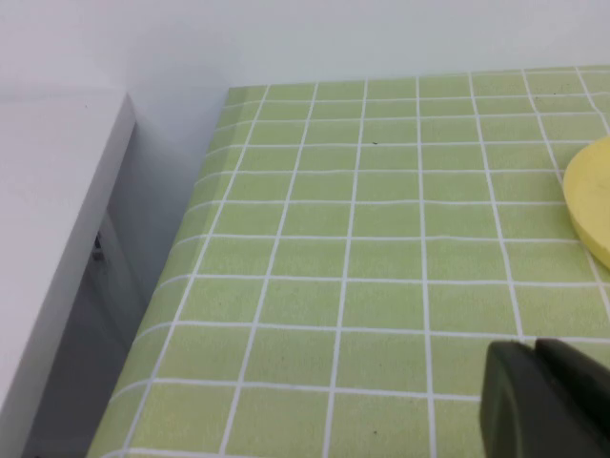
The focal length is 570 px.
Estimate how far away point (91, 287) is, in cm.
67.7
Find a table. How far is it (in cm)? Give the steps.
Location: (314, 285)
Opposite edges: (166, 261), (595, 261)
Span in the image = 595 - 166 = 429 px
True span: about 28.4 cm
Distance from the camera = focal length * true span / span in the image = 570 * 28.4 / 429 = 37.7 cm
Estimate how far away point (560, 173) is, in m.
0.436
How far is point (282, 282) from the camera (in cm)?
37.5
